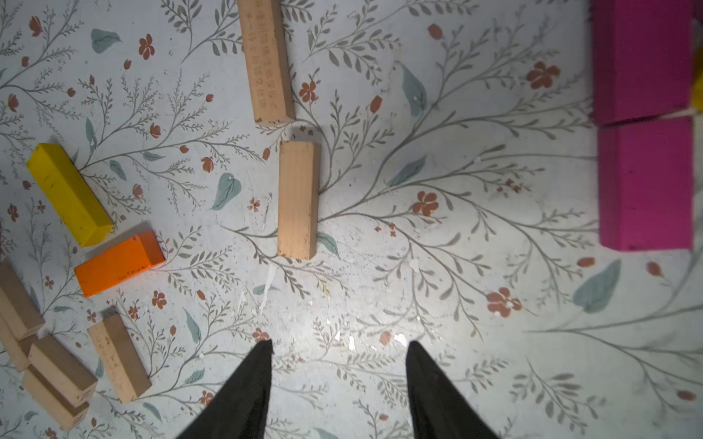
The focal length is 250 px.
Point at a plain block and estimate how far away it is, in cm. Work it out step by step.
Position in the image: (297, 199)
Endpoints: (278, 200), (318, 201)
Span in the image = sqrt((318 - 278)^2 + (201 - 200)^2) = 40 px
True span: about 2.7 cm
Distance = focal length * true span / span in the image = 250 * 2.7 / 40 = 16.9 cm
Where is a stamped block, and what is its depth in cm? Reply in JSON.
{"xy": [266, 60], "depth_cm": 16.1}
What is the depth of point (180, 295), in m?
0.22
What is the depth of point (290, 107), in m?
0.17
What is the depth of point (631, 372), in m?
0.14
